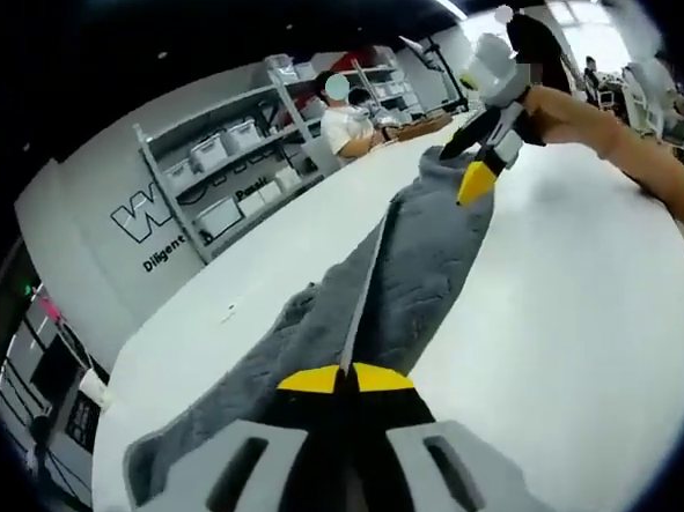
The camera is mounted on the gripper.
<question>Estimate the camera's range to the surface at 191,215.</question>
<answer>2.18 meters</answer>
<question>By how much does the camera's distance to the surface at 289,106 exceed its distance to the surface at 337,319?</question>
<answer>1.98 meters</answer>
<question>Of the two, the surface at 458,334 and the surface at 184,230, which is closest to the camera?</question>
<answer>the surface at 458,334</answer>
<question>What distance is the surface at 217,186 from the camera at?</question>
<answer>2.36 meters</answer>
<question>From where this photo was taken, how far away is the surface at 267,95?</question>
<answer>2.28 meters</answer>
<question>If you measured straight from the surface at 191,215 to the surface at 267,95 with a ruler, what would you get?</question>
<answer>1.59 meters</answer>
